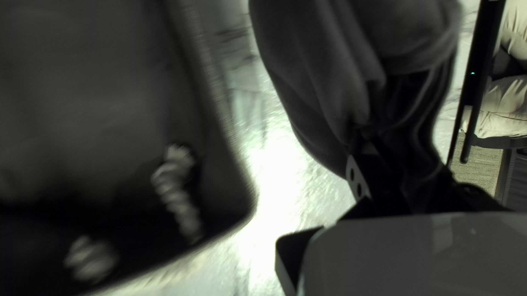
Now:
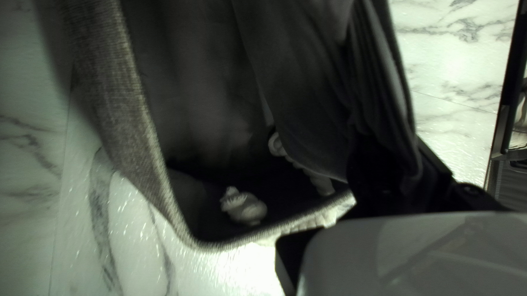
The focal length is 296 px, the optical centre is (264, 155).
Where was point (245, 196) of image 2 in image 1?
[90, 252]
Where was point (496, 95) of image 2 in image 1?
[454, 100]
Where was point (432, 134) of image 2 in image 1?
hidden
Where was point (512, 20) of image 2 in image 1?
[475, 12]
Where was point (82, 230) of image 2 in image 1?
out of view
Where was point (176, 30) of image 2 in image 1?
[31, 66]
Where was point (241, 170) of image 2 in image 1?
[129, 204]
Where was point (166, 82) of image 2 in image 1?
[25, 122]
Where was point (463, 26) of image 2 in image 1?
hidden
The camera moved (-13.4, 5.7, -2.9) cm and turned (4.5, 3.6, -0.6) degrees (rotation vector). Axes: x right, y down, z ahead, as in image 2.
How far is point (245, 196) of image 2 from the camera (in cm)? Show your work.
Match in image 1: (90, 252)
Lens distortion: small
Corrected for the turn = (90, 252) rotated by (-4.5, -3.6, 0.6) degrees = (57, 281)
Parallax in x = 57 - 245 = -188 px
Pixels from centre = 57 - 264 = -207 px
Depth = (focal length × move right - pixels from centre × move ahead) / parallax = (296 × (-13.4) - (-207) × (-2.9)) / (-188) = (-3966.4 - 600.3) / (-188) = -4566.7 / (-188) = 24.3 cm
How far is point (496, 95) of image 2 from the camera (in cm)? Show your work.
Match in image 1: (454, 100)
Lens distortion: small
Corrected for the turn = (454, 100) rotated by (-4.5, -3.6, 0.6) degrees = (427, 127)
Parallax in x = 427 - 496 = -69 px
Pixels from centre = 427 - 264 = 163 px
Depth = (focal length × move right - pixels from centre × move ahead) / parallax = (296 × (-13.4) - 163 × (-2.9)) / (-69) = (-3966.4 - (-472.7)) / (-69) = -3493.7 / (-69) = 50.6 cm
